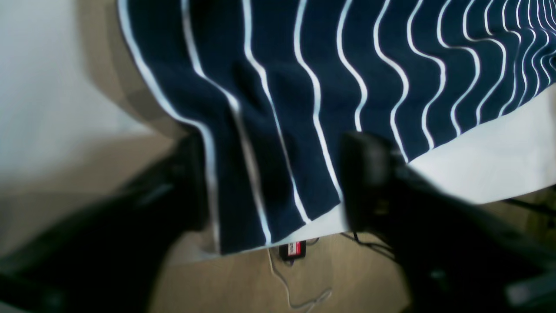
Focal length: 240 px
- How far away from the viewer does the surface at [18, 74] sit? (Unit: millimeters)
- approximately 75 mm
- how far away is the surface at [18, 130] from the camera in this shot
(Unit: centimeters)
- approximately 7.8 cm
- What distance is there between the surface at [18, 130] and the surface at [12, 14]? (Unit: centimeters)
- approximately 3.7 cm
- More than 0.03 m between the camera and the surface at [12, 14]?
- yes
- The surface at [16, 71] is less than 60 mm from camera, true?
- no
